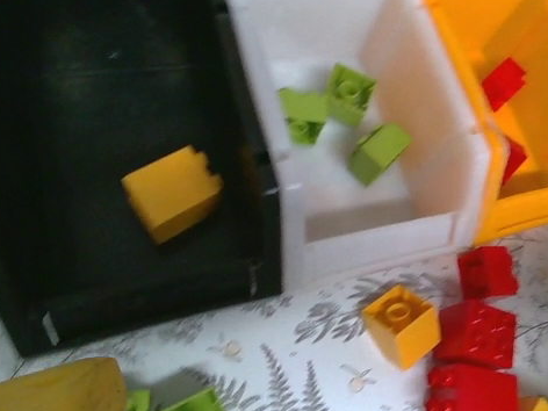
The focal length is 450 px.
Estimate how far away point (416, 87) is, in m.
0.288
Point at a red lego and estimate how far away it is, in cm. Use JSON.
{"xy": [468, 395], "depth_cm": 24.4}
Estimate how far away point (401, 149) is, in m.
0.289
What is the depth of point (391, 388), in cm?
26.5
